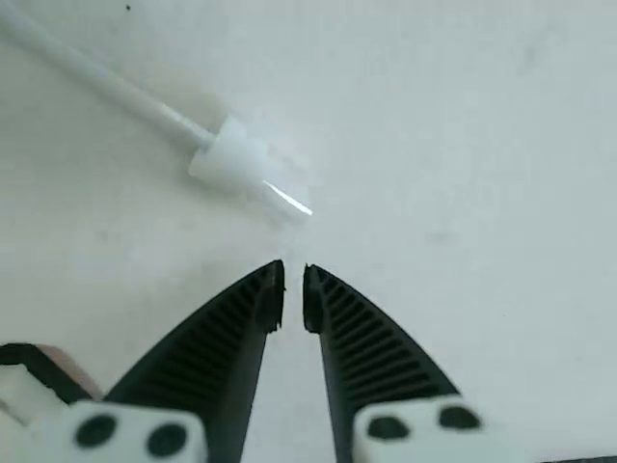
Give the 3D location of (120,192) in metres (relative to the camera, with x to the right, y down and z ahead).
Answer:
(-0.070, -0.014, 0.156)

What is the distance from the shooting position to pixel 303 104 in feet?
0.495

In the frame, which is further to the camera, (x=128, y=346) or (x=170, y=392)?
(x=128, y=346)

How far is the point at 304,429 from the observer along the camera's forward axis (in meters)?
0.201

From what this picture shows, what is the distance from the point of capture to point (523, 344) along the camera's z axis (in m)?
0.199

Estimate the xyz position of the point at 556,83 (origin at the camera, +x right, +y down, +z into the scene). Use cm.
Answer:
(8.8, -5.4, 15.9)

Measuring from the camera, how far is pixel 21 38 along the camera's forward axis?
135 mm

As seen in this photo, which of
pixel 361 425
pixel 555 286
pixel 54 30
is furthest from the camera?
pixel 555 286

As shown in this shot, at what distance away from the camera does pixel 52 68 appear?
0.459 ft

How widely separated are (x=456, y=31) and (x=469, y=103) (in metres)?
0.025

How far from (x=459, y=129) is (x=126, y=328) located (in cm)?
15.0

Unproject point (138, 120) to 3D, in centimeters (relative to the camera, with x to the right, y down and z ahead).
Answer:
(-6.0, -3.8, 14.8)

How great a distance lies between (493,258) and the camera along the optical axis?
0.593 ft

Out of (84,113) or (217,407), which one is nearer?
(217,407)

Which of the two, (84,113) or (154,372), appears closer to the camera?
(154,372)

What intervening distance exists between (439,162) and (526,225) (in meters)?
0.048

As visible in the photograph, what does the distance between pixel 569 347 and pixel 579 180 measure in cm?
8.1

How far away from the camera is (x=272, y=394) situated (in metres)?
0.192

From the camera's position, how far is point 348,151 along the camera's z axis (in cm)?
15.8

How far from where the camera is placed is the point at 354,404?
85mm

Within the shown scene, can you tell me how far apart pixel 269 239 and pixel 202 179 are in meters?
0.033

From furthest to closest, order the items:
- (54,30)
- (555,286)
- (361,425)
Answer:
(555,286) > (54,30) > (361,425)

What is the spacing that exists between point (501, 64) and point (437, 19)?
2.9cm
